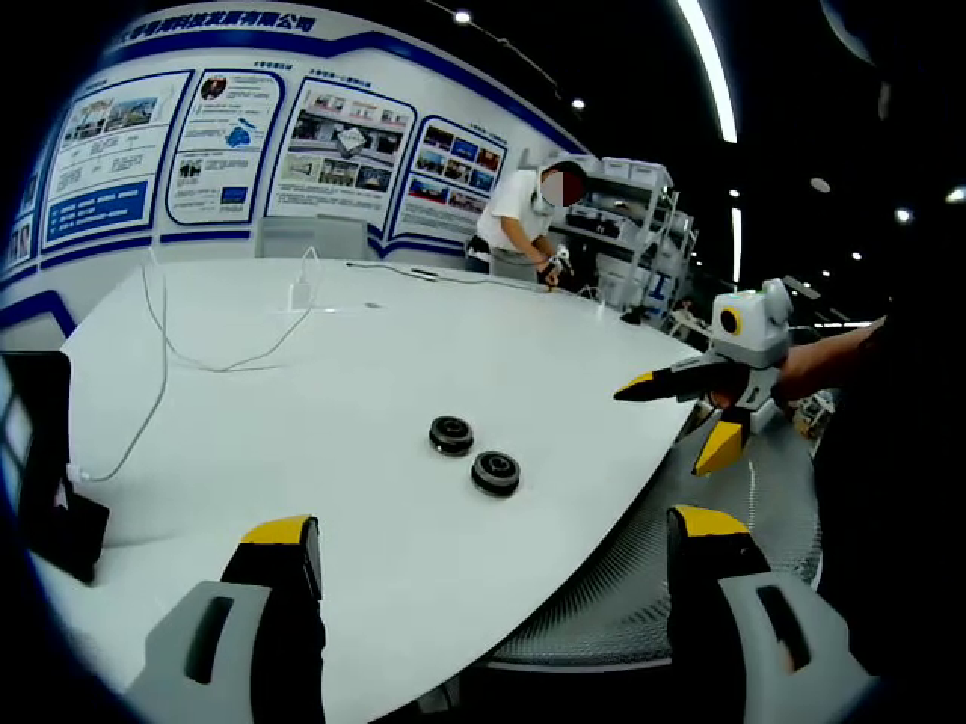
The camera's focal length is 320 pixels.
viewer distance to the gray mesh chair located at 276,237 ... 86.1 cm.
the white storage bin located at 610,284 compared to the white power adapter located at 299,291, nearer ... The white power adapter.
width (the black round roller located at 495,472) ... 4.2 cm.
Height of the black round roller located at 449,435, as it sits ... 2.1 cm.
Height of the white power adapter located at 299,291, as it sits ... 5.0 cm.
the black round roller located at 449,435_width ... 4.1 cm.
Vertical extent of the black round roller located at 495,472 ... 2.1 cm.
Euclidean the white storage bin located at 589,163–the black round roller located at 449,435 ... 307.9 cm.
